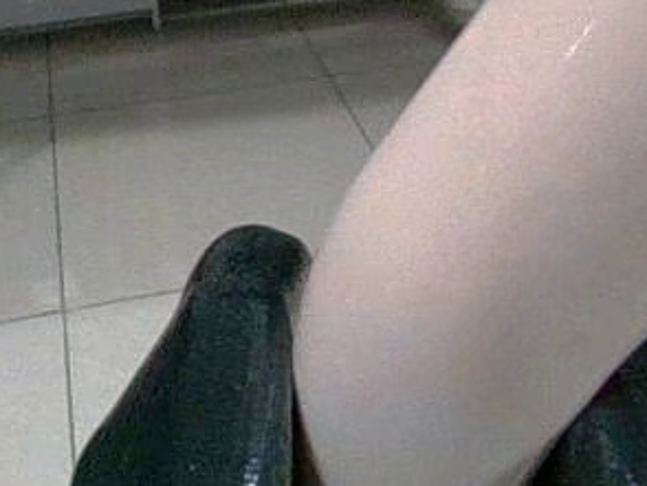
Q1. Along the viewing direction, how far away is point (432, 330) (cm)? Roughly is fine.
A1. 6 cm.

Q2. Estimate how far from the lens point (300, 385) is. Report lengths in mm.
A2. 67 mm.

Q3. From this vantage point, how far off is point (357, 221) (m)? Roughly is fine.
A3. 0.07 m.

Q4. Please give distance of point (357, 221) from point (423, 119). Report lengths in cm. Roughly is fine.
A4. 1 cm.

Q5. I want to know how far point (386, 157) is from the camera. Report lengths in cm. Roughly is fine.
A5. 7 cm.

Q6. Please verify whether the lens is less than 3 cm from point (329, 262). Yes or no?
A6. No.

